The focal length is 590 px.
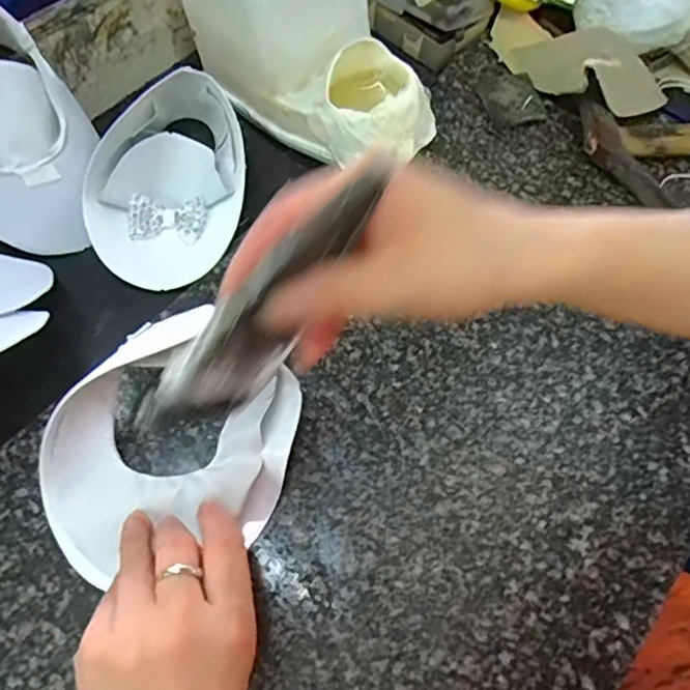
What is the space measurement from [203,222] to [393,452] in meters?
0.224

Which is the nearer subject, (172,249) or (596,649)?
(596,649)

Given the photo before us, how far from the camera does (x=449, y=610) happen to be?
0.321 meters

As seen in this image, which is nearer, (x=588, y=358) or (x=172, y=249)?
(x=588, y=358)

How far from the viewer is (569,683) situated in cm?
30.5

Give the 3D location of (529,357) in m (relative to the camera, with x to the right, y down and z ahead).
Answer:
(0.124, 0.009, 0.394)

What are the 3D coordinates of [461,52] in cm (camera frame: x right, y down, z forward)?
(10.5, -26.5, 53.2)

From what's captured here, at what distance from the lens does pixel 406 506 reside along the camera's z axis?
34.6cm

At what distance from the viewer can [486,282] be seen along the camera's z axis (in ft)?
0.812

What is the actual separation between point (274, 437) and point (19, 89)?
282mm

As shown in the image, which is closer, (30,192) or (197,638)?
(197,638)

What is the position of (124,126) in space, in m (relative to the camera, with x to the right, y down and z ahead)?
(-0.166, -0.164, 0.442)

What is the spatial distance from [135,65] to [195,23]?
0.243ft

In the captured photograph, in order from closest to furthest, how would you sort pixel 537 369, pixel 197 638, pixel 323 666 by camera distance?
pixel 197 638
pixel 323 666
pixel 537 369

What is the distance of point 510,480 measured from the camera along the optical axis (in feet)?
1.162

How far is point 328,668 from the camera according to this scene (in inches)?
12.05

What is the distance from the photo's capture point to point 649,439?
0.367 metres

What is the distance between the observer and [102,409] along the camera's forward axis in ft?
1.133

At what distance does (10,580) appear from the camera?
1.056 ft

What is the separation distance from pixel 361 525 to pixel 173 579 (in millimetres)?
115

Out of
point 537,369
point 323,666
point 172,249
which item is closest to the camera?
point 323,666

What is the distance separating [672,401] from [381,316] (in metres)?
0.239

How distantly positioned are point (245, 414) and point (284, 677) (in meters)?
0.138
